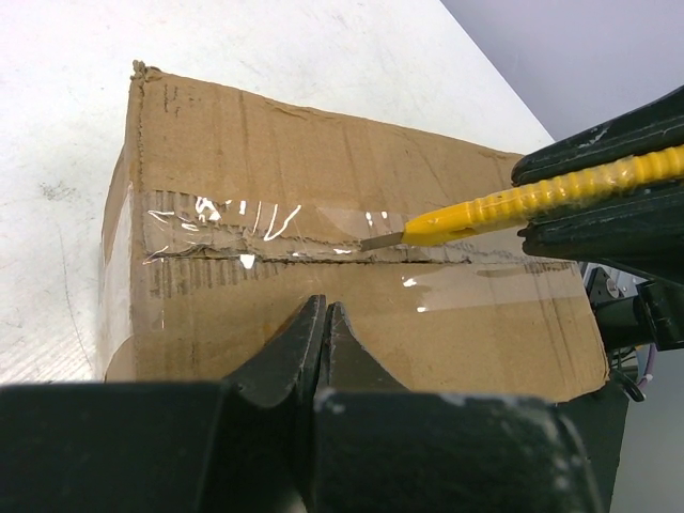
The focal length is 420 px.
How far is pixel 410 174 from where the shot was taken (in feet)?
0.64

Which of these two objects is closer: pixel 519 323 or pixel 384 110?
pixel 519 323

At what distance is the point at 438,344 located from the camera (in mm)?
174

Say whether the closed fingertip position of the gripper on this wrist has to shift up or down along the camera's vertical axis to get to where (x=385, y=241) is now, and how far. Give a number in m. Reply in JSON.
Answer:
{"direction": "up", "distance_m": 0.025}

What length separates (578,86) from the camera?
0.67 m

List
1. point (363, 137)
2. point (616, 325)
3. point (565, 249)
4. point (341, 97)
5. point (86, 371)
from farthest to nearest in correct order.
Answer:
point (616, 325), point (341, 97), point (86, 371), point (363, 137), point (565, 249)

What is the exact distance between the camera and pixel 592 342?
236 mm

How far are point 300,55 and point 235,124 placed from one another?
33.6 cm

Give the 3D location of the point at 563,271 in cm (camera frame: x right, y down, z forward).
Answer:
(13.1, 0.6, 24.4)

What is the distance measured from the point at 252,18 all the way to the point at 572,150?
0.41 meters

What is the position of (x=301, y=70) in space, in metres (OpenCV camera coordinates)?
(-0.040, -0.200, 0.438)

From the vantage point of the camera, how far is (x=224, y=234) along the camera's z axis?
0.450ft

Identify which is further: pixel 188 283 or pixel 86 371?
pixel 86 371

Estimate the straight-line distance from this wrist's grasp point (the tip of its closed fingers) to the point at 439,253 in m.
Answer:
0.07

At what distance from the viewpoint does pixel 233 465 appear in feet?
0.14

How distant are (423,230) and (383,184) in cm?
4.9

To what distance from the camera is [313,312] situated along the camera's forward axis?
0.414 ft

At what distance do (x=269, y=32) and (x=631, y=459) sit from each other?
2.124ft

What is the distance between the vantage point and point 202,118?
147 millimetres

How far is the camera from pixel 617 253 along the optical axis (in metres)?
0.12

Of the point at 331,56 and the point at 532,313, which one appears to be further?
the point at 331,56

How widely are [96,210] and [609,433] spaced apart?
0.59 m

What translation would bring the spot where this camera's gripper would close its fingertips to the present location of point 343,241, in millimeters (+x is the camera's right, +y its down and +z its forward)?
(6, -25, 13)

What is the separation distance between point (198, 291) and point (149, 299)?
0.01 m

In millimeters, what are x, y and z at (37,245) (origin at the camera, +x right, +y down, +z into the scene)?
(-194, -10, 267)

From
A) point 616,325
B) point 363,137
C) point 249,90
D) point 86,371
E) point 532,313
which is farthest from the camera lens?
point 616,325

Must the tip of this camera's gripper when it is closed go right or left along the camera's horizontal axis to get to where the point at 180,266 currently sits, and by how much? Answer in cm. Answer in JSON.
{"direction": "left", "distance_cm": 4.3}
